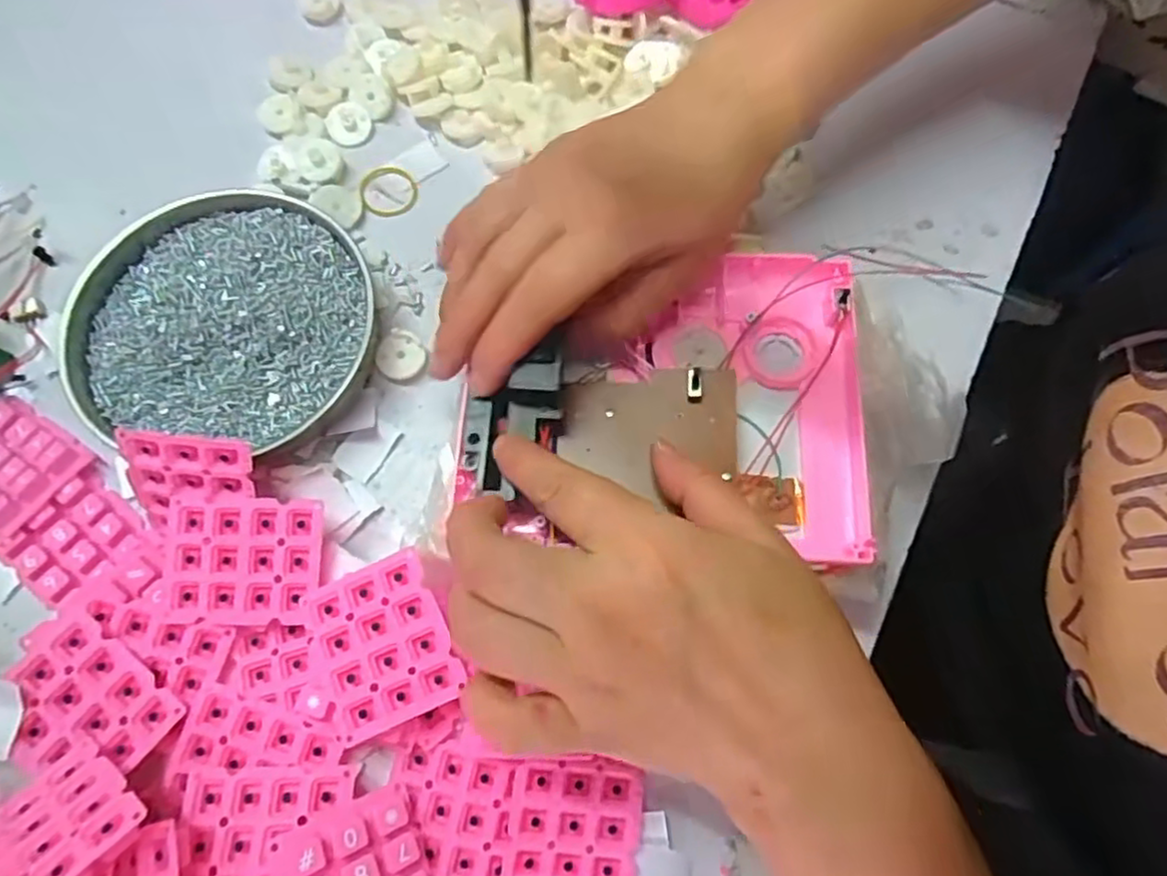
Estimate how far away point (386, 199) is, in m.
0.360
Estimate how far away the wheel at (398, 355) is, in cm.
33.1
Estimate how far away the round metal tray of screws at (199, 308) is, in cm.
32.5
